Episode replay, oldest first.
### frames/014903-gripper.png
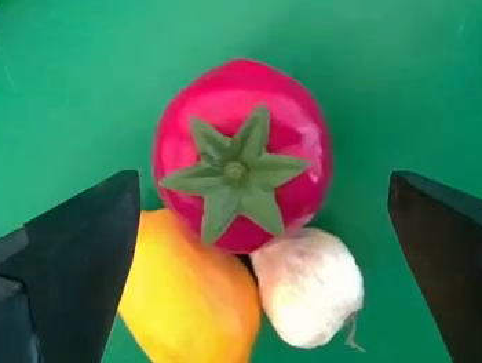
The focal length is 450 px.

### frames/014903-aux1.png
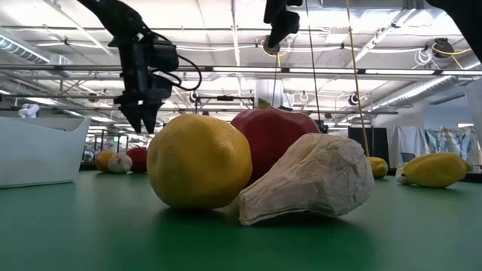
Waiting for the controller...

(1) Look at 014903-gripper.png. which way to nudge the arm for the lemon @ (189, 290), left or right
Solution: left
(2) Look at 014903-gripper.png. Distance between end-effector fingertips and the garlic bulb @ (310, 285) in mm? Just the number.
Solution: 75
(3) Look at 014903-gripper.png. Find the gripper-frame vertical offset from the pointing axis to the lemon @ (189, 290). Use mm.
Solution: down 61
